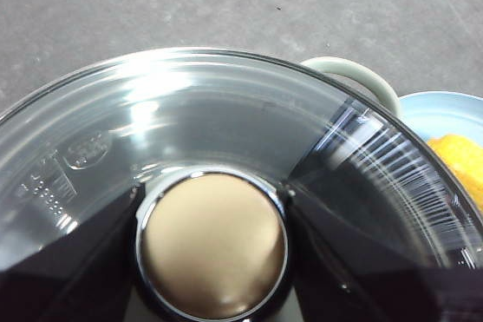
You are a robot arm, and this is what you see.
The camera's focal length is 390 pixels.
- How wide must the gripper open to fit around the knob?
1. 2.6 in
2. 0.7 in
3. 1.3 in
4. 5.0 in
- 3. 1.3 in
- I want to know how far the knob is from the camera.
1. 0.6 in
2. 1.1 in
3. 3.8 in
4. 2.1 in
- 3. 3.8 in
